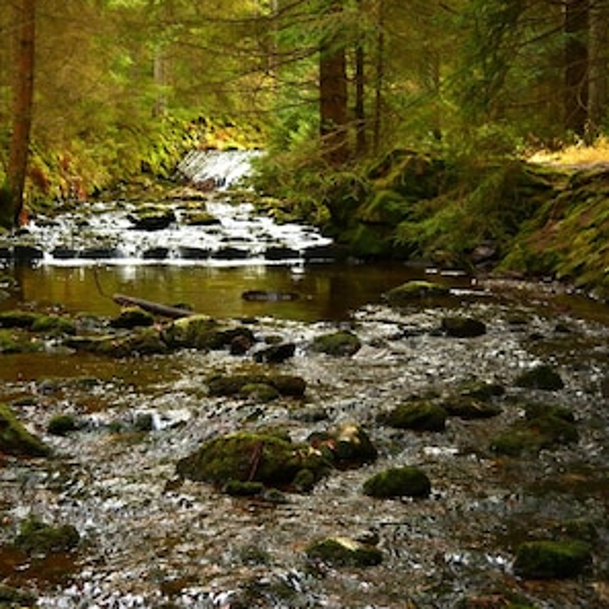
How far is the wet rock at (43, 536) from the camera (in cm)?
496.9
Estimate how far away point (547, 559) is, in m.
4.559
